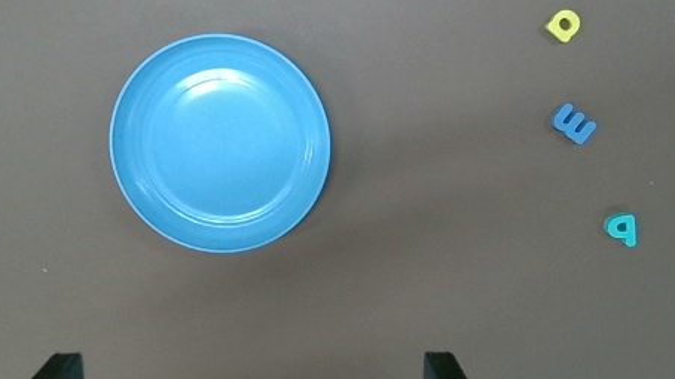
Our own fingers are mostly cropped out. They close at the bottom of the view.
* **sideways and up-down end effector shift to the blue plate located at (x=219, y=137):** Left by 5.7 cm; up by 3.9 cm
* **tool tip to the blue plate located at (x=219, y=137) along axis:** 37.1 cm
